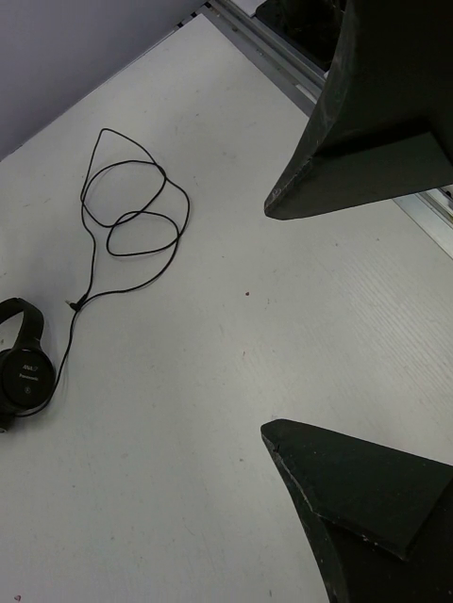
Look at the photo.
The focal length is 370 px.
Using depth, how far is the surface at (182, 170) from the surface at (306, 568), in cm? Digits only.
44.6
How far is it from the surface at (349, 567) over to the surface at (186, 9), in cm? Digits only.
84.9
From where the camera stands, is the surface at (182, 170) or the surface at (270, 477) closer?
surface at (270, 477)
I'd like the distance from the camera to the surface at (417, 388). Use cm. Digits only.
28.9
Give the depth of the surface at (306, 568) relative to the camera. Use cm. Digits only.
26.9
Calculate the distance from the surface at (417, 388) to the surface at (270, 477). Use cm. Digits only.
13.7
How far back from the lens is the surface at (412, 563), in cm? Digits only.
7.0
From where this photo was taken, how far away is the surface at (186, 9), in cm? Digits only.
66.7
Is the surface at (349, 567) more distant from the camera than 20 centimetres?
No.
